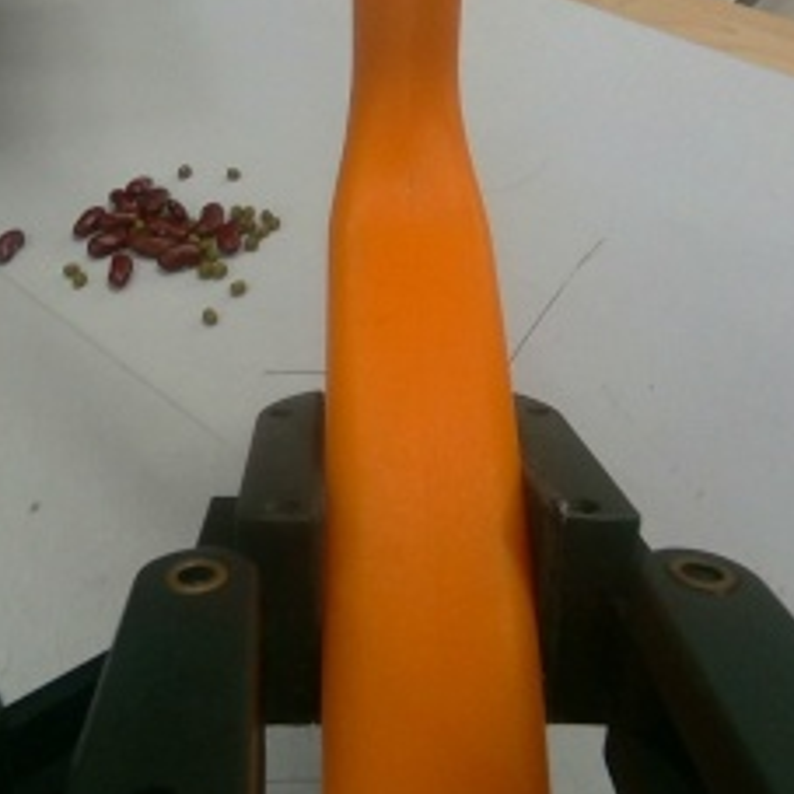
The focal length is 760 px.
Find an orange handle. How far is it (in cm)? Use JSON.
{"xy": [435, 722], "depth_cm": 7.2}
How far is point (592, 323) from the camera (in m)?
0.24
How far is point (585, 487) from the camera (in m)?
0.08
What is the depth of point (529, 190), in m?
0.28
